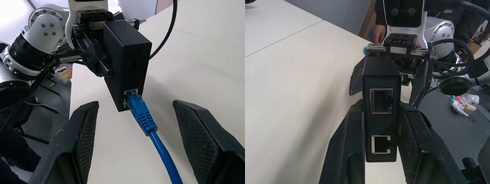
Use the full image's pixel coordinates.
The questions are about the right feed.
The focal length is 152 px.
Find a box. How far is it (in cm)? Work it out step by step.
Position in the image: (381, 115)
Edges: (363, 109), (398, 109)
Size in pixels = 398 - 363 = 35 px
Physical size ≈ 1.9 cm
Depth = focal length * physical size / size in pixels = 152 * 1.9 / 35 = 8.3 cm
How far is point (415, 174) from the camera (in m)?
0.063
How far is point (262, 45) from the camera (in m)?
0.339
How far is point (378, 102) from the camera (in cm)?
8.1
